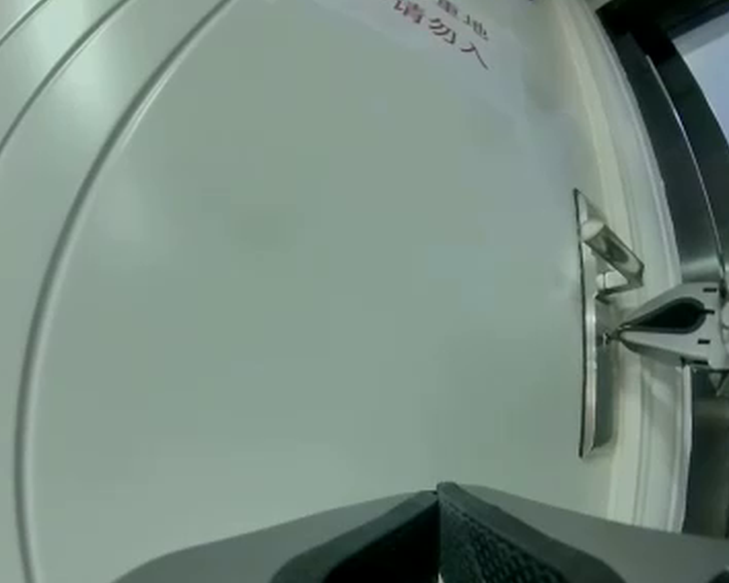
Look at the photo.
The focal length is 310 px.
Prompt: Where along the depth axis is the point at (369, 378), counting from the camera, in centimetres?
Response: I'd estimate 18.7 cm.

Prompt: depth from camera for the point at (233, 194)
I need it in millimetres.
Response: I'd say 185 mm.

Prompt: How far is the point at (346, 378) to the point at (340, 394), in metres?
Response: roughly 0.011 m

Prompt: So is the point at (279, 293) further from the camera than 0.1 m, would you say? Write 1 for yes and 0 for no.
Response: 1

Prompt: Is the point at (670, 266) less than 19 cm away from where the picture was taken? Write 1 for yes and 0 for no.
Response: 0

